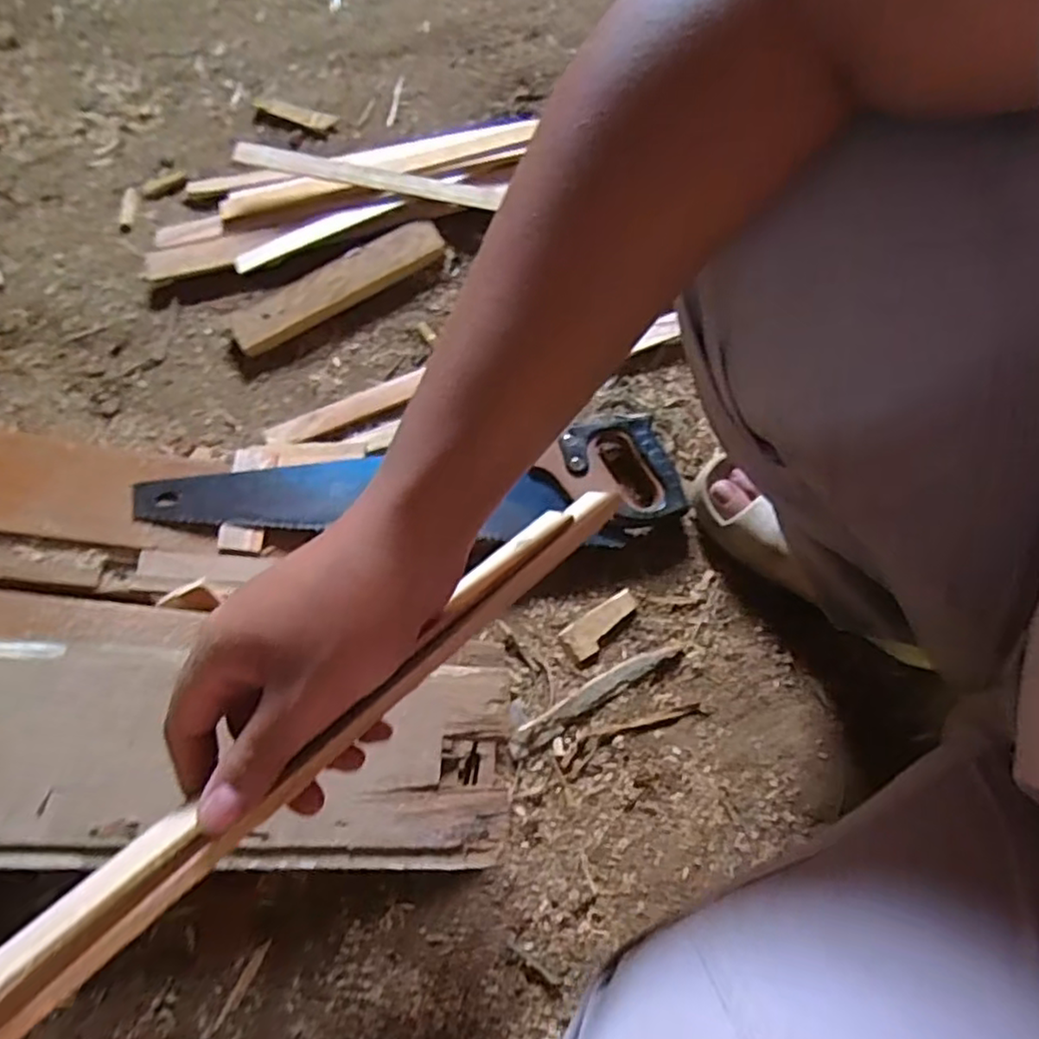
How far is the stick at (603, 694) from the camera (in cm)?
64.4
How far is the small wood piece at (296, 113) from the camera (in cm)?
86.4
